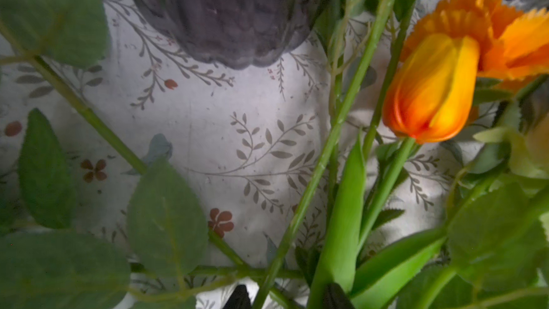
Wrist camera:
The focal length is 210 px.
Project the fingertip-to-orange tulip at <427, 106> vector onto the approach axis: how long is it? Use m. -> Around 0.026m
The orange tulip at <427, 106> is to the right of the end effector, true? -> Yes
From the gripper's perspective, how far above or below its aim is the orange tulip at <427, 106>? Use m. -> Up by 0.073m
